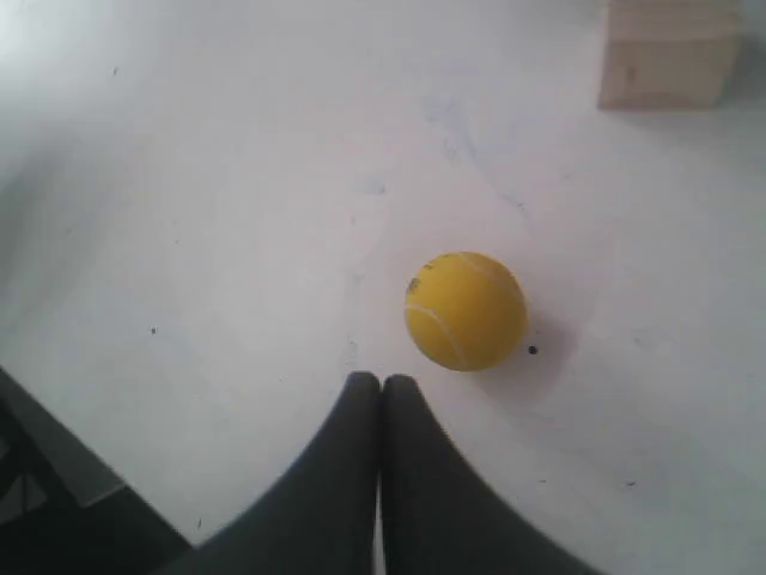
The lateral and vertical move bringing the gripper in line with the wooden cube is 5.6 in right and 2.7 in up.
With respect to the gripper tips, the lateral displacement of the yellow tennis ball is 1.5 in right.
Depth-wise, along the approach, the yellow tennis ball lies in front of the fingers by 5.5 in.
Only counting the approach direction, the wooden cube is forward of the fingertip plane by 8.0 in.
